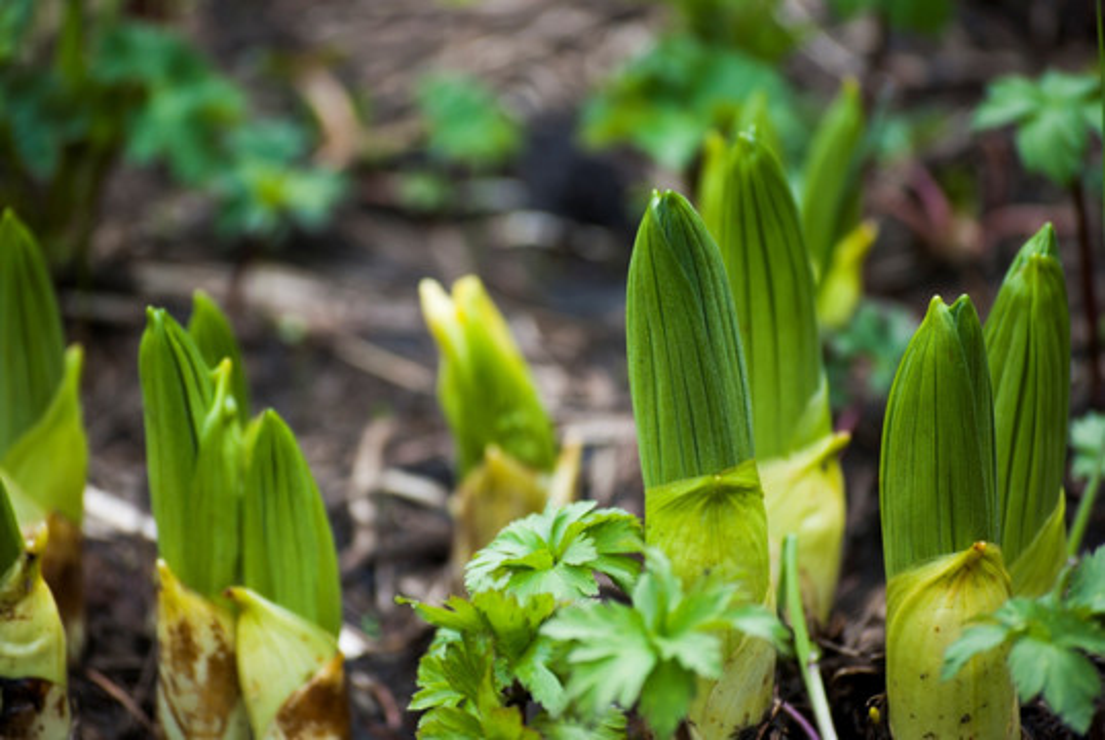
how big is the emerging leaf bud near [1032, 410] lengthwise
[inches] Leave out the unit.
2

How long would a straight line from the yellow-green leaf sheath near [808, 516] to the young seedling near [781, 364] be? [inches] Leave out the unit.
1

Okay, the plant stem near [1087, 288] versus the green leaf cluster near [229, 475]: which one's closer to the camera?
green leaf cluster

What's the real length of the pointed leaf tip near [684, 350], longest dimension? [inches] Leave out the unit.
2

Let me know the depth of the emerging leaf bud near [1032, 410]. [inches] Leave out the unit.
11

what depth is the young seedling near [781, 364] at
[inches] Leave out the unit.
12

